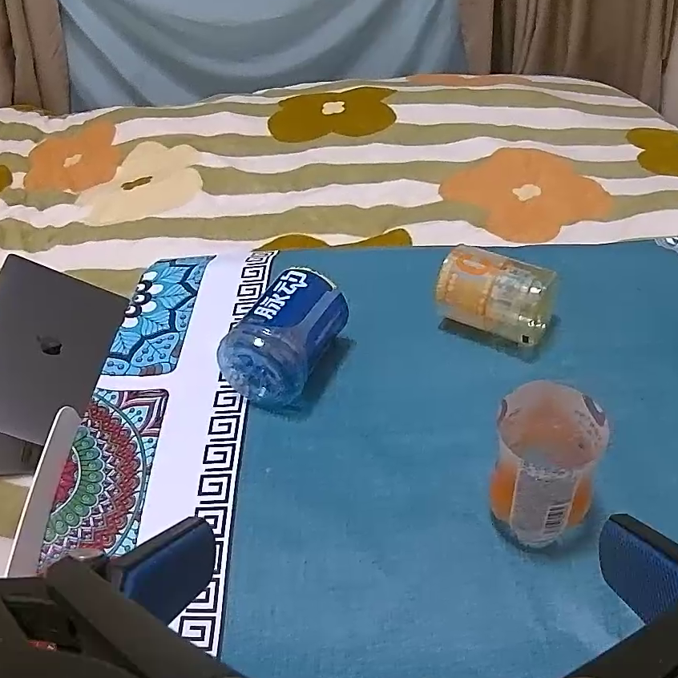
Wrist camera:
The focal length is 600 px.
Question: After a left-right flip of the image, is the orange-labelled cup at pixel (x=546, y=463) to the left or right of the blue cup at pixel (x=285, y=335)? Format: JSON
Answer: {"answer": "left"}

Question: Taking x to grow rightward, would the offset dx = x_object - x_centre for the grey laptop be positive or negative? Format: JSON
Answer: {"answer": "negative"}

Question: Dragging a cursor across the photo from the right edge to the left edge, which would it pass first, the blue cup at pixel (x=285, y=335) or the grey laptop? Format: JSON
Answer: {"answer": "the blue cup"}

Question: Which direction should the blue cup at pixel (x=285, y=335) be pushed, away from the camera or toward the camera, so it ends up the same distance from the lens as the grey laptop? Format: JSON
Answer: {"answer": "away from the camera"}

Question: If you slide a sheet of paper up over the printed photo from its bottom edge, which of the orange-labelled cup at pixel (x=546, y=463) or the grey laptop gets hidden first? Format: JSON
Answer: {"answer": "the orange-labelled cup"}

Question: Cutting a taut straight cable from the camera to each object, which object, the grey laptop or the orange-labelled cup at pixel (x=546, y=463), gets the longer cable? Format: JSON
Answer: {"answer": "the grey laptop"}

